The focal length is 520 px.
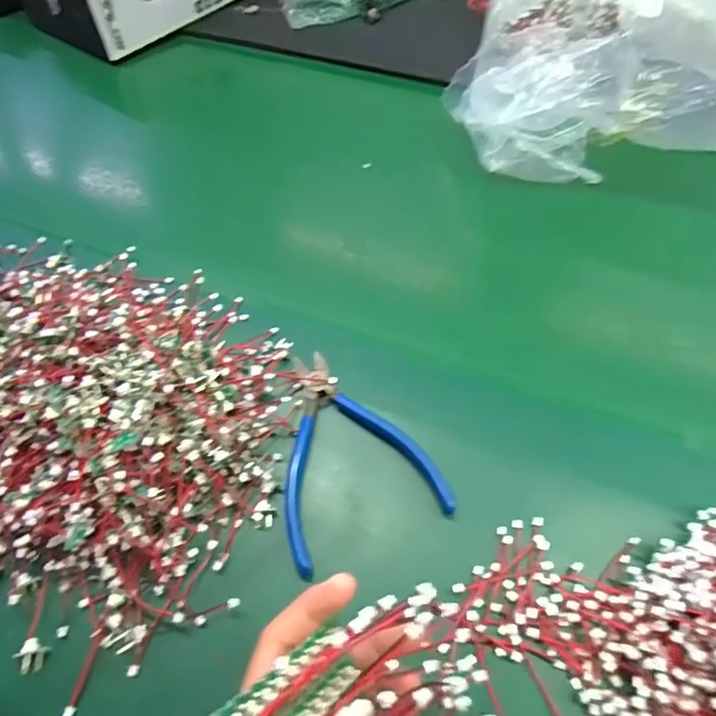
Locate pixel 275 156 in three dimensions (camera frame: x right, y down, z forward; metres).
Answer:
(-0.136, -0.331, 0.847)

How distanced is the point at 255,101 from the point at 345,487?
0.679 meters

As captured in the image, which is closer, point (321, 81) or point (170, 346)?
point (170, 346)

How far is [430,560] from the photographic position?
34.7 centimetres

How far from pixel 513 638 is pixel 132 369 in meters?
0.271

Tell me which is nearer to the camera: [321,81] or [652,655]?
[652,655]

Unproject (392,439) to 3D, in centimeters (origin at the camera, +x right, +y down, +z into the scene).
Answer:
(2.2, 5.5, 35.4)

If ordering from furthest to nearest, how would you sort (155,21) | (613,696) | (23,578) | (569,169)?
(155,21), (569,169), (23,578), (613,696)

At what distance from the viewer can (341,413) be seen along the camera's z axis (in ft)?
1.197

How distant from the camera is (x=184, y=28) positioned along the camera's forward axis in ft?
2.355

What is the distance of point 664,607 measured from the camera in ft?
0.886

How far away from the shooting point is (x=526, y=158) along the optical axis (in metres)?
0.510

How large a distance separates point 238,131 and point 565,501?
823mm

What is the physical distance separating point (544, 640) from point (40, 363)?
1.139 feet

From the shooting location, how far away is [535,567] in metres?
0.307

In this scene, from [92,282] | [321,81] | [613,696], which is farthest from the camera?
[321,81]

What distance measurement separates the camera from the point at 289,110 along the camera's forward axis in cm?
82.4

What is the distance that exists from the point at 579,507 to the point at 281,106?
2.721ft

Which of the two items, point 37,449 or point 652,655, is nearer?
point 652,655

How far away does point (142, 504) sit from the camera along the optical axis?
0.295m

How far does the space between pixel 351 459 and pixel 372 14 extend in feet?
2.170

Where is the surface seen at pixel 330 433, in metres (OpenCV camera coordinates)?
(-0.020, 0.052, 0.359)

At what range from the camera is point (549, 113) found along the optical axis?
51.6 cm
